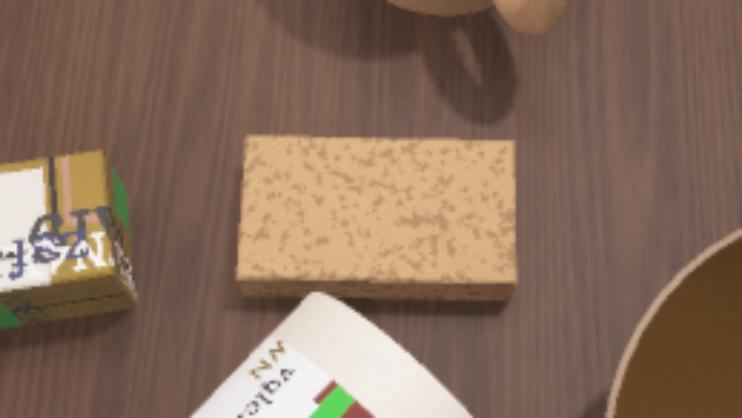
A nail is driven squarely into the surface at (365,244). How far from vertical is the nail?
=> 0°
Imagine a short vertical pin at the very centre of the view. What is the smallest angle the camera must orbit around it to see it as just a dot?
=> 20°
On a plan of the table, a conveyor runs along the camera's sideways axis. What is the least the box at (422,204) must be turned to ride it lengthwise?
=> 1°
